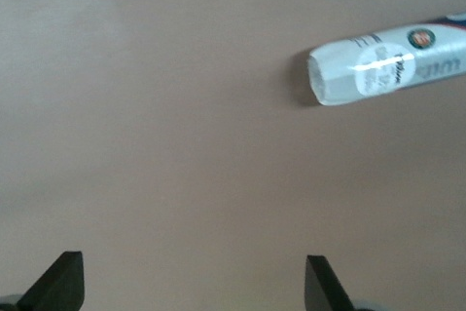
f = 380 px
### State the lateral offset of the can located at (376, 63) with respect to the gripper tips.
Right: 18.8 centimetres

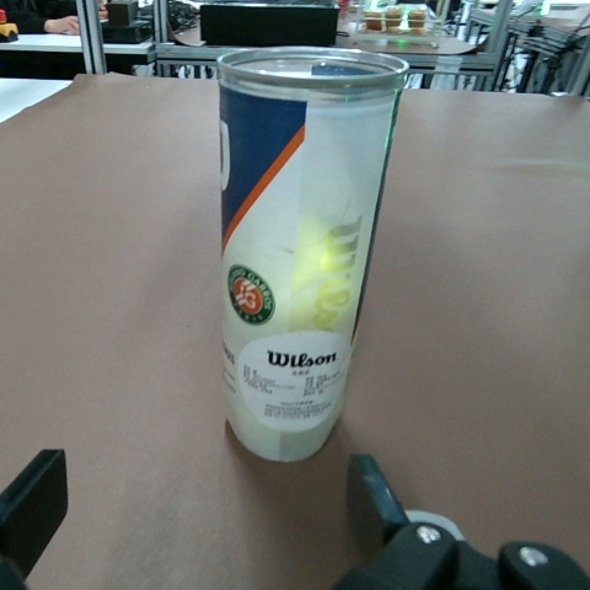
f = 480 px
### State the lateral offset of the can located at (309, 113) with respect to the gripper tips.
Right: 3.5 centimetres

